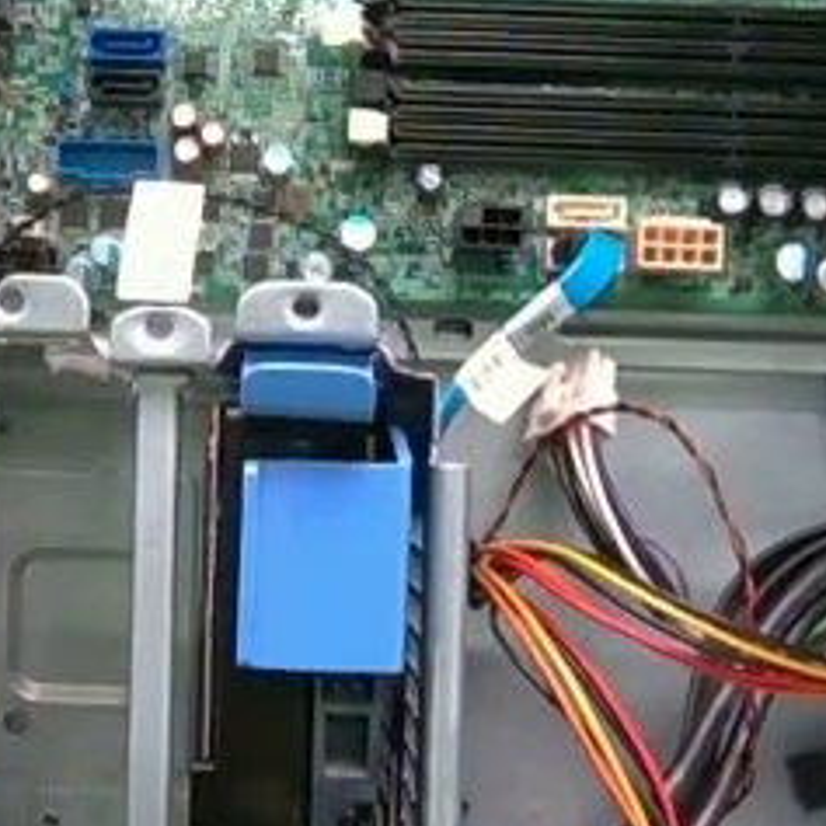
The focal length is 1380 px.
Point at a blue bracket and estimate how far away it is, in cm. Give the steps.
Location: (322, 521)
Edge pixels: (324, 461), (324, 670)
Size in the image = 670 - 461 = 209 px
Actual size ≈ 2.6 cm
Distance = focal length * actual size / size in the image = 1380 * 2.6 / 209 = 17.2 cm
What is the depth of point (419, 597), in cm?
18.2
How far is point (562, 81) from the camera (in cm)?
30.4
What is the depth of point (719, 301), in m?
0.310
